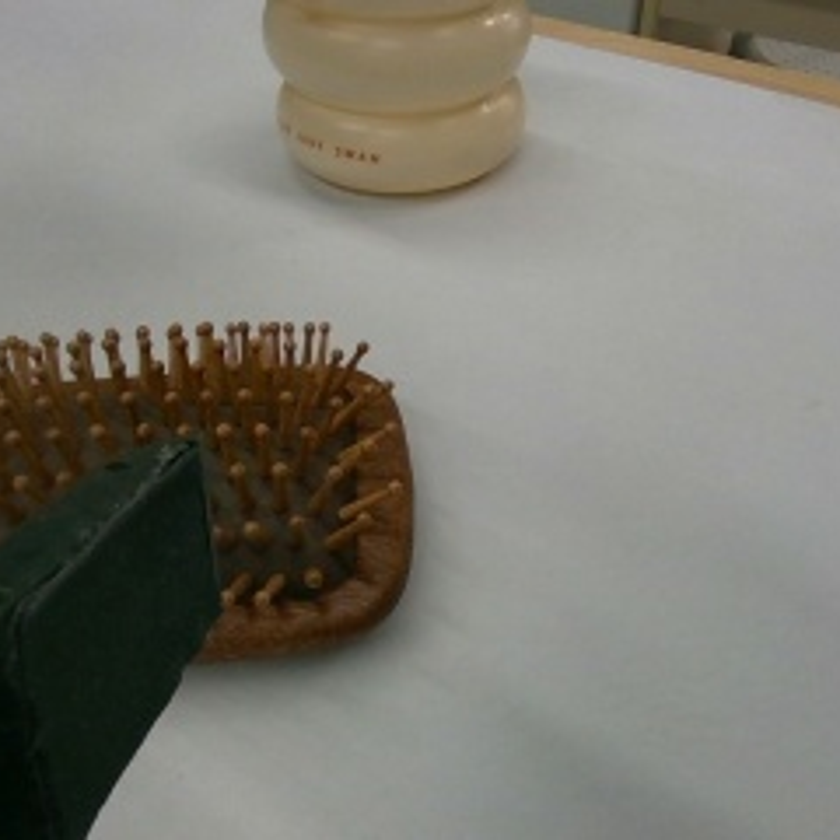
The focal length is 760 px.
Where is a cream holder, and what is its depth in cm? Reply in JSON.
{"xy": [404, 96], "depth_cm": 26.9}
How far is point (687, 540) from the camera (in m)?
0.186
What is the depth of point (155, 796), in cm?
14.2
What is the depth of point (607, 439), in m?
0.210
